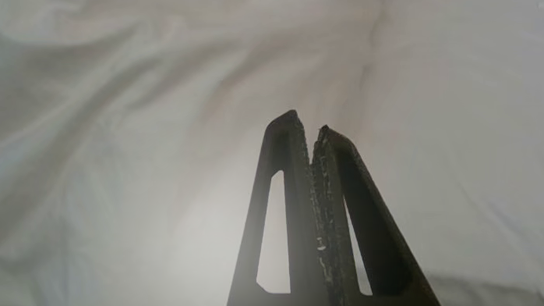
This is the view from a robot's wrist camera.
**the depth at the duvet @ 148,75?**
38.1 cm

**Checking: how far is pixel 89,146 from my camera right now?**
37.6 cm

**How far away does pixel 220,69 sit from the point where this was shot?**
39.5 cm

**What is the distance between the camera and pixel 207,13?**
42.9 cm

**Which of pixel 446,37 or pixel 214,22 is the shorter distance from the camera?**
pixel 214,22

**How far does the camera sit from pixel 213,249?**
37.3 cm

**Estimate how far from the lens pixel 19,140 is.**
37.3 cm

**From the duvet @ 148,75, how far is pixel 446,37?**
47.8 cm

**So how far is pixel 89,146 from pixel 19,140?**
5.1 cm

